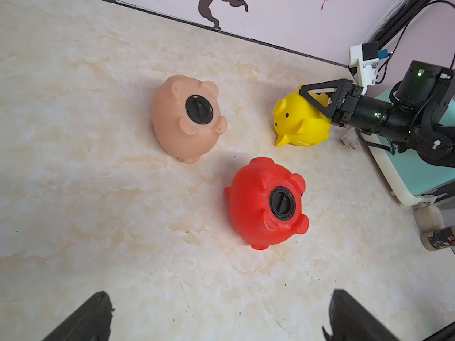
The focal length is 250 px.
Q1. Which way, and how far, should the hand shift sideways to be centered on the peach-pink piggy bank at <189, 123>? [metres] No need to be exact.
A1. The sideways correction needed to align the end effector with the peach-pink piggy bank at <189, 123> is 0.04 m to the left.

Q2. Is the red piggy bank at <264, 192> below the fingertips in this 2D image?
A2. No.

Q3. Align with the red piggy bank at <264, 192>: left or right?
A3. Compared with the jaws, the red piggy bank at <264, 192> is off to the right.

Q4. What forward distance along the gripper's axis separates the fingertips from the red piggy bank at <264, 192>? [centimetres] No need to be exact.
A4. Along the tool axis, the red piggy bank at <264, 192> sits beyond the tool tip by 21 cm.

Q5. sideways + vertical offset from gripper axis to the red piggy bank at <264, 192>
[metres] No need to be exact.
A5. Aligning the claw with the red piggy bank at <264, 192> in gripper coordinates takes 0.06 m to the right and 0.08 m down.

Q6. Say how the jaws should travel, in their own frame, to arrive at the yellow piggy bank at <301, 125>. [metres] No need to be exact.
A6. Measured from the fingertips in the tool frame, the yellow piggy bank at <301, 125> lies 0.15 m to the right, 0.05 m down and 0.37 m forward.

